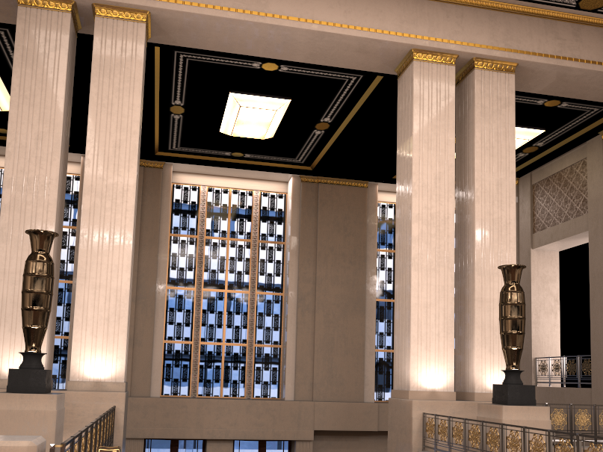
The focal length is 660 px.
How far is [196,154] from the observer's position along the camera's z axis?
16.1m

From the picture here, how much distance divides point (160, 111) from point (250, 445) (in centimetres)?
792

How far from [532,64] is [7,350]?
9.01m

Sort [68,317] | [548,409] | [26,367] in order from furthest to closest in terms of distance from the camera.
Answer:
[68,317] > [548,409] > [26,367]

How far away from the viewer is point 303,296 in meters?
16.3

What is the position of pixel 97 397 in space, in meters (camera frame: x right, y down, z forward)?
(-2.62, 2.20, 8.24)

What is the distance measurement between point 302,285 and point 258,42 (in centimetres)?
727

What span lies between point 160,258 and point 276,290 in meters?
3.07

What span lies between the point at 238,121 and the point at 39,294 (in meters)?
7.04

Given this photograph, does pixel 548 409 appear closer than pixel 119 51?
Yes

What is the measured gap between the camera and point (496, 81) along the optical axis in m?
10.9

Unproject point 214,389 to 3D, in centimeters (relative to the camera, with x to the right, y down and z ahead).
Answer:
(-215, 404, 1595)

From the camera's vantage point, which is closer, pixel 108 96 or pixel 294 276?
pixel 108 96

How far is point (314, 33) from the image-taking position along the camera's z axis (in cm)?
1026

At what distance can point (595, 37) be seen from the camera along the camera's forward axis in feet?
36.9

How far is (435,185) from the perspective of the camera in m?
10.2

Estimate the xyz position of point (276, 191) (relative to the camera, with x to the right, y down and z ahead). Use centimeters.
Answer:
(-66, -88, 1739)

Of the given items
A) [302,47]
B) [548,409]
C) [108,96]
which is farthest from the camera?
[302,47]

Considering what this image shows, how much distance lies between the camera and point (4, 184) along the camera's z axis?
29.1 ft

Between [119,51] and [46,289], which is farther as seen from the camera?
[119,51]

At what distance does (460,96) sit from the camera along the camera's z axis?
1125cm

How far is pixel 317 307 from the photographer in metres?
16.3

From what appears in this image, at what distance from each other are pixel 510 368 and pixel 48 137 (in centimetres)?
692
